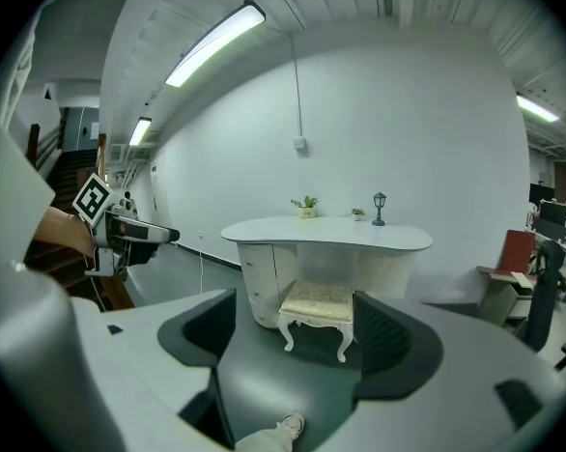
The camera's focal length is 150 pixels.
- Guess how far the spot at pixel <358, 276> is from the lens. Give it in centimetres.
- 71.9cm
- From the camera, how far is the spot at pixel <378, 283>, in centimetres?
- 60.0cm
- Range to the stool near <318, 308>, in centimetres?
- 65.7cm
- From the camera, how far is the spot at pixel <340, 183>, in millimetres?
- 1009mm
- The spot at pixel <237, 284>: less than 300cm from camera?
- yes
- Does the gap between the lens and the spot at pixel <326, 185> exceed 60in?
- no
